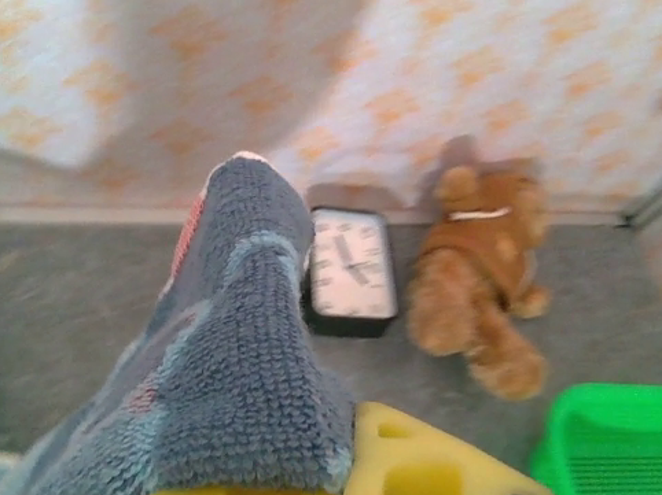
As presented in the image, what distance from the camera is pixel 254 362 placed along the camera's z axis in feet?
0.26

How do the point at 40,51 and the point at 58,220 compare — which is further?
the point at 58,220

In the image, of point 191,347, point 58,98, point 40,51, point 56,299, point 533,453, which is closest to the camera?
point 191,347

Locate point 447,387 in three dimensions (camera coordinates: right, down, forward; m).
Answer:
(0.126, 0.152, 0.589)

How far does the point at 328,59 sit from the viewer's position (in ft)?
1.66

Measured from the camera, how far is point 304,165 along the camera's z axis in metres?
0.62

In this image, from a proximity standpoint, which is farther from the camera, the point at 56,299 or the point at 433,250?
the point at 433,250

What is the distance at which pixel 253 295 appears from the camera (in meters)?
0.09

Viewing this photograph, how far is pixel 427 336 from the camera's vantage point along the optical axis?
50.7cm

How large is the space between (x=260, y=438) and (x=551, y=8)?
0.54m

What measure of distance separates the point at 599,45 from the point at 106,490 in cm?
61.6

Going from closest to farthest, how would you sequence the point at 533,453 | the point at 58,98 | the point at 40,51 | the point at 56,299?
the point at 40,51, the point at 58,98, the point at 56,299, the point at 533,453

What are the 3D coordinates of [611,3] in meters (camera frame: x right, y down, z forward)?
(0.269, -0.234, 0.505)

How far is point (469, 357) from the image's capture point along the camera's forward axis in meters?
0.55

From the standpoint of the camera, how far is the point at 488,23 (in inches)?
19.75

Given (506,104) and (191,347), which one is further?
(506,104)

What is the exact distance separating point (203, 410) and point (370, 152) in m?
0.57

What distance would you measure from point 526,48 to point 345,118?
196mm

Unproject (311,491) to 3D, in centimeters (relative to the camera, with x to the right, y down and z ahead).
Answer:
(-0.2, 3.0, 6.7)

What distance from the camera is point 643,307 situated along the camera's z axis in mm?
735

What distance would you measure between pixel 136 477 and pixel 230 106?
49.4 centimetres

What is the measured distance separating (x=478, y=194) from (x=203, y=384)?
570 mm

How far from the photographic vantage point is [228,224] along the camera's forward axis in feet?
0.36
